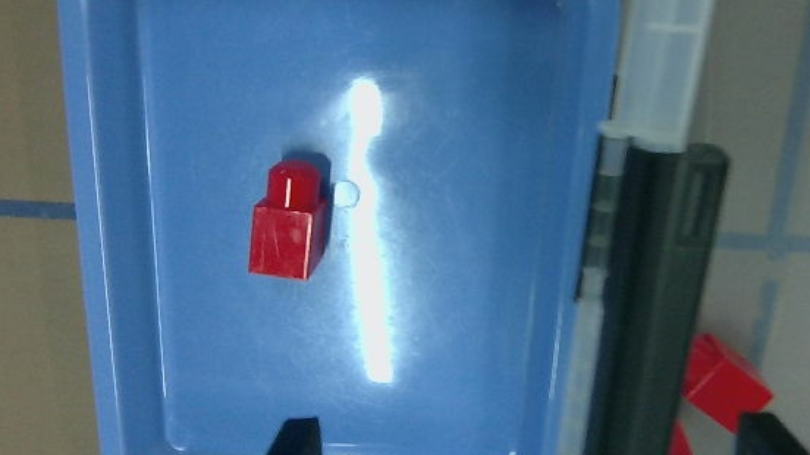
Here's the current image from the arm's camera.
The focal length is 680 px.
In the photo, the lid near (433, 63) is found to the left of the gripper.
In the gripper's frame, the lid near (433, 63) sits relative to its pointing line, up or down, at 3.8 inches up.
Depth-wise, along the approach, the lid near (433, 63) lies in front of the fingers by 8.1 inches.
